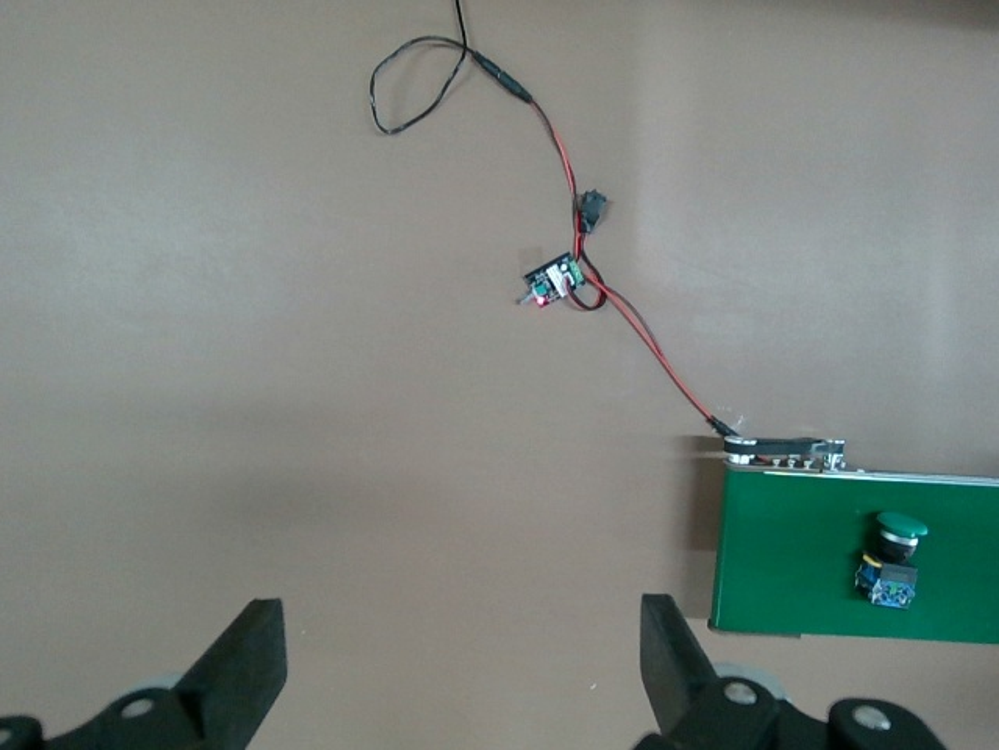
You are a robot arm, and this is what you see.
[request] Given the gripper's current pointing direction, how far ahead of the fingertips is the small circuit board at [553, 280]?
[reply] 423 mm
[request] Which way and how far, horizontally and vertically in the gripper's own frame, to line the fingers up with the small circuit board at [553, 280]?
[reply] right by 56 mm and up by 122 mm
